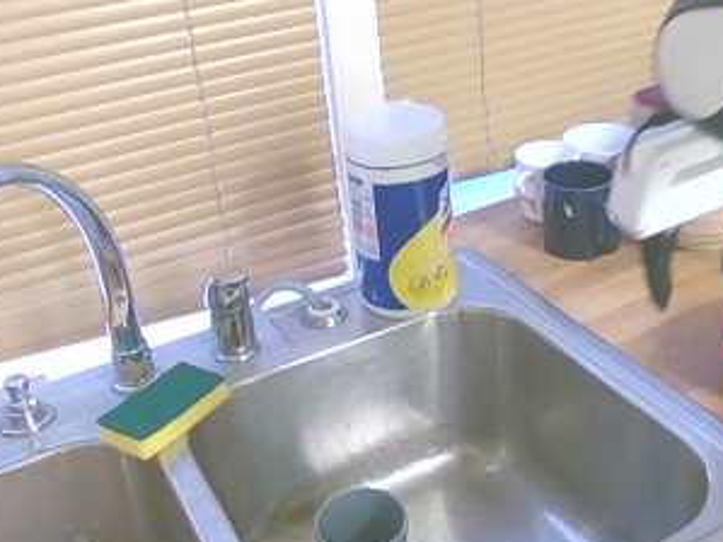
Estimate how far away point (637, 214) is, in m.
0.698
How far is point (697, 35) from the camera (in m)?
0.545
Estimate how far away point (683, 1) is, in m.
0.566
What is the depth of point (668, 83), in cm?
57.1
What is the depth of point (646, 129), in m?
0.678
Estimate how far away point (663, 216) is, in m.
0.714
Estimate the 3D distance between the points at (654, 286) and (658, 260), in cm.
3.5
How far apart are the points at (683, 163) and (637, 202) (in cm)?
4.5
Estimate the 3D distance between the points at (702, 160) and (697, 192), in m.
0.026
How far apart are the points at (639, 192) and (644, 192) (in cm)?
0.3
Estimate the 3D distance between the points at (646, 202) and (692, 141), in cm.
5.5
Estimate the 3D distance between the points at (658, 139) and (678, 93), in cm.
12.9
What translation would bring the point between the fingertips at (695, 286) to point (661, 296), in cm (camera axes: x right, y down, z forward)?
-3.8, 0.3, -3.8
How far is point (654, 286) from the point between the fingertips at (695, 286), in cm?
5.5
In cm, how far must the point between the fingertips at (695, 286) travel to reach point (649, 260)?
7.3
